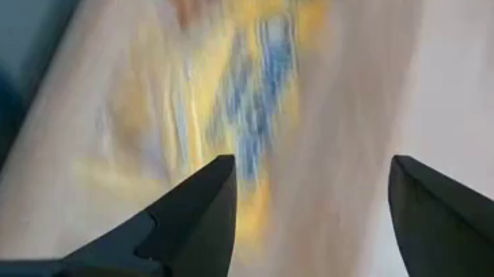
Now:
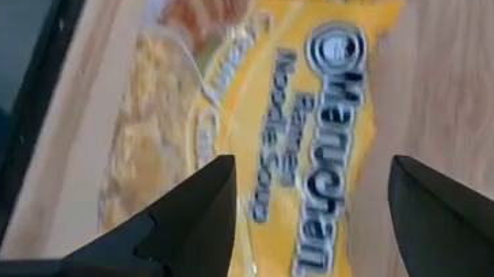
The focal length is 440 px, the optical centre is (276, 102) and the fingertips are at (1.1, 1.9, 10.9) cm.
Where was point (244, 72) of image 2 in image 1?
[212, 43]
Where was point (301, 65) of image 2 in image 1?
[251, 40]
